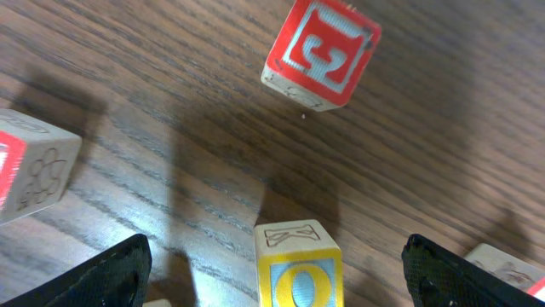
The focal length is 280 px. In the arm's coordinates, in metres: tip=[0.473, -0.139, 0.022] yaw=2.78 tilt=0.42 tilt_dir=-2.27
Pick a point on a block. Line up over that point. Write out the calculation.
Block: at (298, 251)
Where the gripper would land: (271, 252)
Error right in the image: about 0.009 m
Error up in the image: about 0.001 m
Image right, in the arm's axes = (cos(yaw), sin(yaw)) = (cos(2.78), sin(2.78)) = (-0.935, 0.354)
Image up, in the arm's axes = (-sin(yaw), cos(yaw)) = (-0.354, -0.935)
Move = error right * image right + error up * image up = 0.009 * (-0.935, 0.354) + 0.001 * (-0.354, -0.935) = (-0.009, 0.002) m
Goal = tip + move = (0.473, -0.139) + (-0.009, 0.002) = (0.464, -0.137) m
Length of the move = sqrt((-0.009)^2 + 0.002^2) = 0.009 m
Lined up to begin with (within 0.02 m)? 0.009 < 0.02, so yes
